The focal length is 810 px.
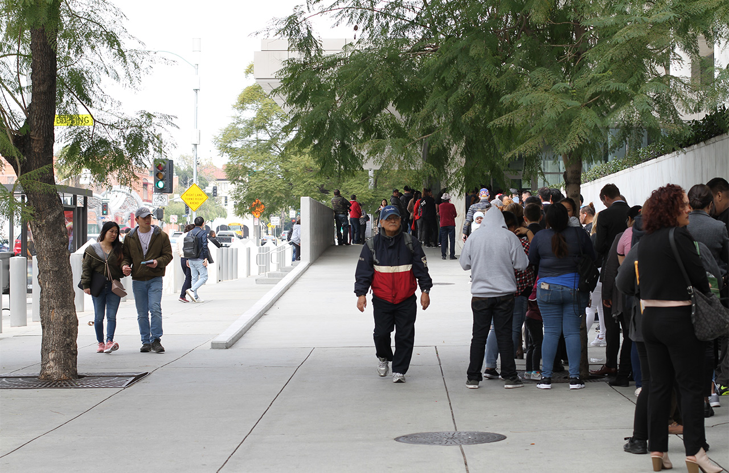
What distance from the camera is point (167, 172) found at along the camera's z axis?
913 inches

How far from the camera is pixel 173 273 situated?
22.0 meters

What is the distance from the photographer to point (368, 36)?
38.7 ft

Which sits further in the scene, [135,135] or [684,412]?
[135,135]

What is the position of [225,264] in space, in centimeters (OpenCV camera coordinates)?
(-467, 93, 2733)

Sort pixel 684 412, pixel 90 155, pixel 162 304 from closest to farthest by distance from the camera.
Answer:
pixel 684 412 → pixel 90 155 → pixel 162 304

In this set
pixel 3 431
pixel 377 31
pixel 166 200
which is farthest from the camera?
pixel 166 200

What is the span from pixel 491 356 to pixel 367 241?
1.78 metres

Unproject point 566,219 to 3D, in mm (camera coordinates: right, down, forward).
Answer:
(1898, -157, 7609)

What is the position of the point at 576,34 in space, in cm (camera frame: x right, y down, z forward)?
(271, -259, 1041)

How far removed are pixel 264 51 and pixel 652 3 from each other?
1975 cm

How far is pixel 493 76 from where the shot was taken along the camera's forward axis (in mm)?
9844

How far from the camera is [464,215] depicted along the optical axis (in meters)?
25.9

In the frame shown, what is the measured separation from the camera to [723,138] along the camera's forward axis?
11266mm

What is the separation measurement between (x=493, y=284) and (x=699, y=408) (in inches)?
129

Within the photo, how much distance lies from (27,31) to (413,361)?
229 inches

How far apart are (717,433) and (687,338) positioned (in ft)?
4.68

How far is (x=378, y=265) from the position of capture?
8.53 m

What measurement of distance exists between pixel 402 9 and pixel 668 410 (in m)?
8.14

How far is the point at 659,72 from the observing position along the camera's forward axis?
8.64 m

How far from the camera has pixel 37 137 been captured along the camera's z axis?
28.8 ft

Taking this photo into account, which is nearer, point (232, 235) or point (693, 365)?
point (693, 365)

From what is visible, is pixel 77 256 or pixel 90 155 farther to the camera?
pixel 77 256
